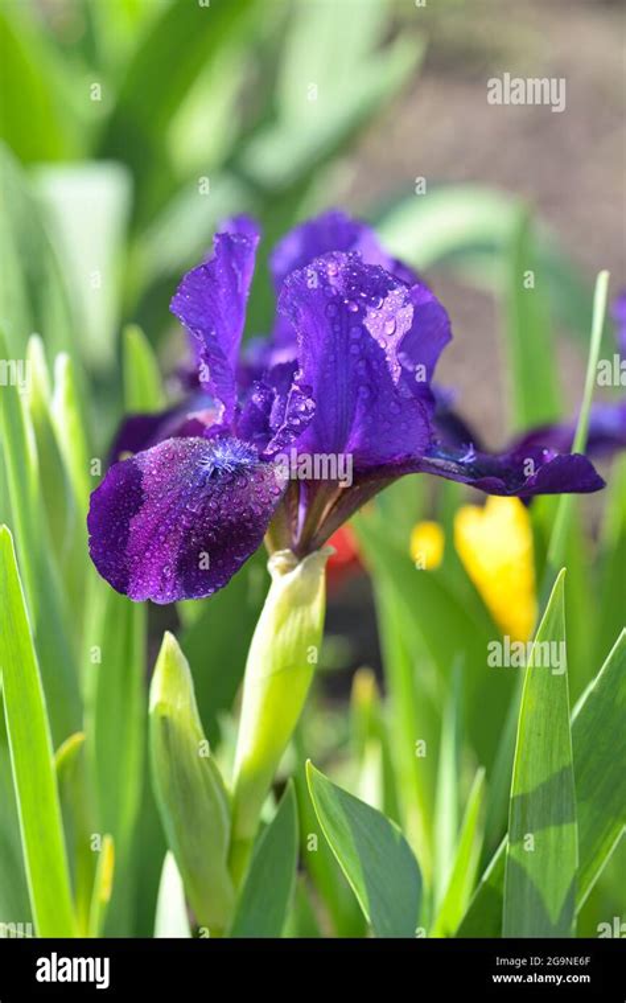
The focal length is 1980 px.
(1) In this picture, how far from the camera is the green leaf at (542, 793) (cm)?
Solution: Estimated at 29.6 cm.
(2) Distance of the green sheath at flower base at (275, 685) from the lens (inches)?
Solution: About 12.2 in from the camera.
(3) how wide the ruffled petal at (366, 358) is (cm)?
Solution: About 2.2 cm across.
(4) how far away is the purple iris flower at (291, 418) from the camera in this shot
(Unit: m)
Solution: That's 0.298 m.
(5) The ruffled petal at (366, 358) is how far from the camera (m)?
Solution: Around 0.297 m.
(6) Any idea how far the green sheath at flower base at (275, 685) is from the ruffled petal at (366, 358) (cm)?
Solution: Looks like 5.3 cm.
